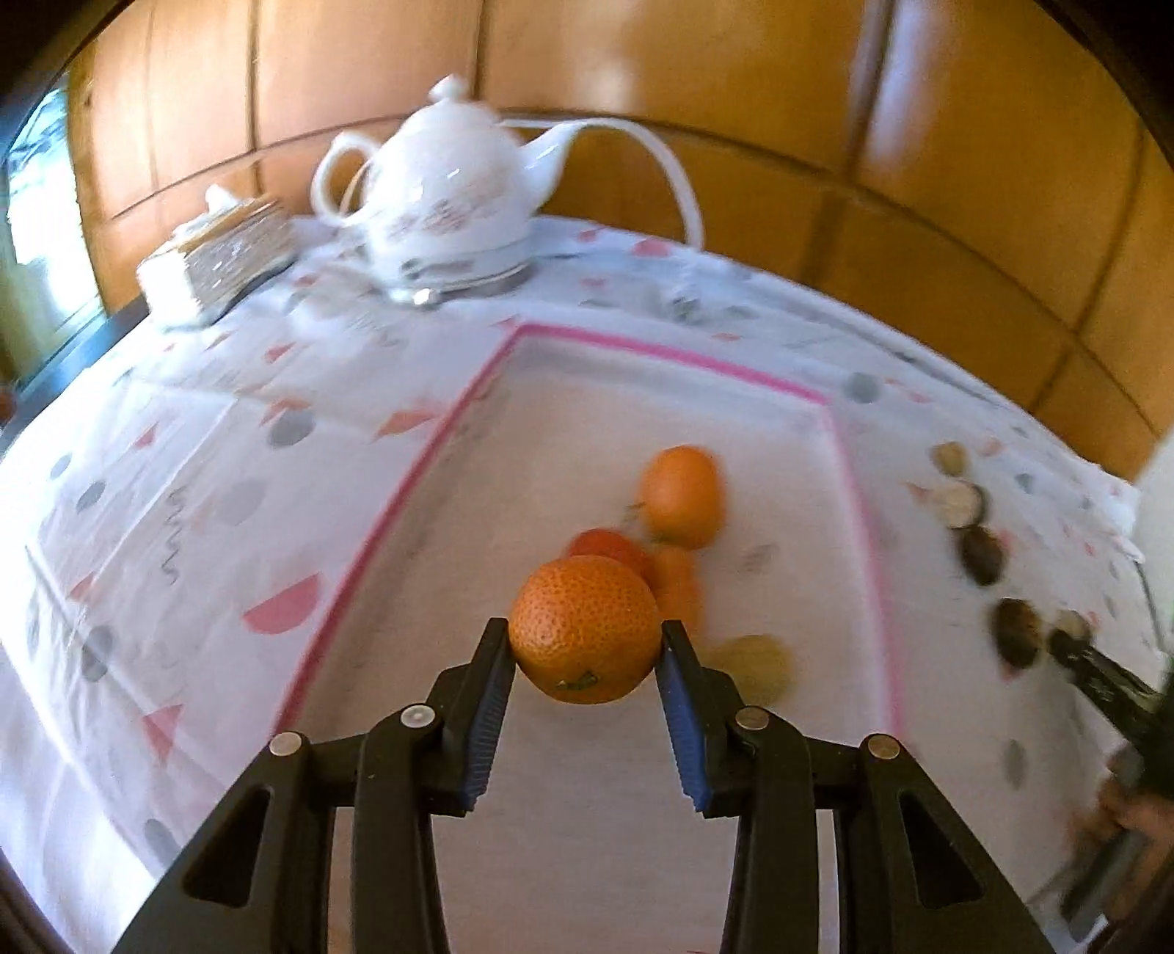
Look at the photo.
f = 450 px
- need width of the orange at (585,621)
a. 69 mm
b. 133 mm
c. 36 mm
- c
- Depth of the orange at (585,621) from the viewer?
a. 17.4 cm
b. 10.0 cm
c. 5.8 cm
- b
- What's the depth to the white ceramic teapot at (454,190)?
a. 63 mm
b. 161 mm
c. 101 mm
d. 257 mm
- d
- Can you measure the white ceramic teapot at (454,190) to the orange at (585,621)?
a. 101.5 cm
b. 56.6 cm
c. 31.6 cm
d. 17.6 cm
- c
